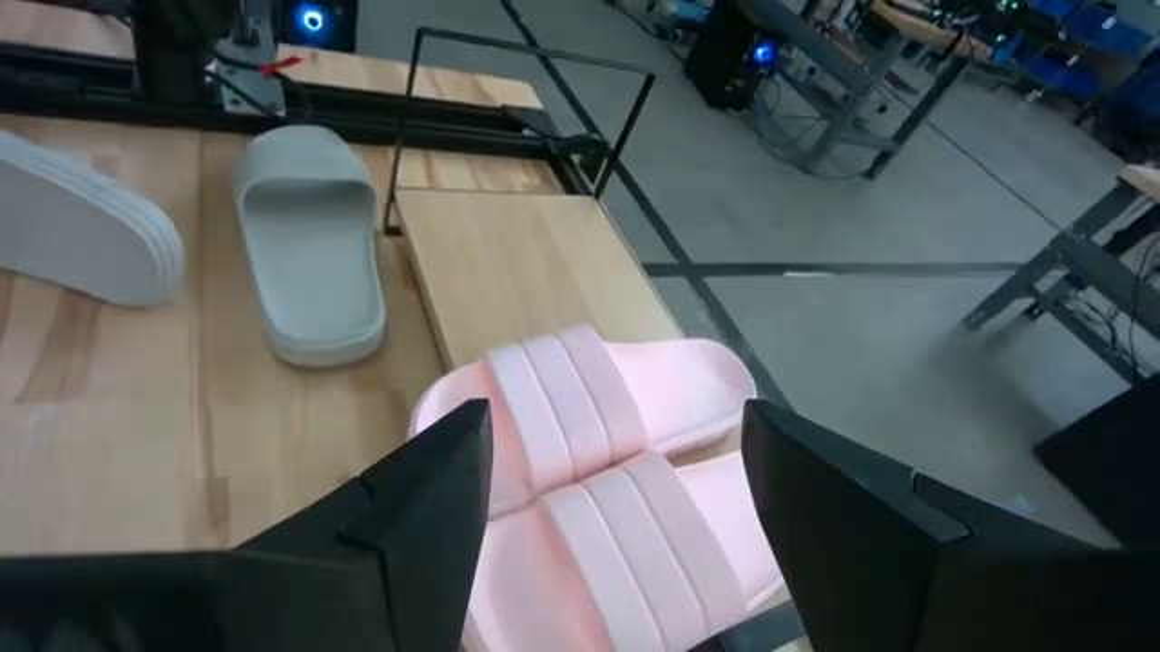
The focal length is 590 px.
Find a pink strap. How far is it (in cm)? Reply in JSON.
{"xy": [646, 551], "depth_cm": 28.1}
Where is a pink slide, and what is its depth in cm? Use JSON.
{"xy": [599, 399], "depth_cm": 33.3}
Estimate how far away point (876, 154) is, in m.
3.467
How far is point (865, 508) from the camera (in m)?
0.069
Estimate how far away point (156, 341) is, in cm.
37.4
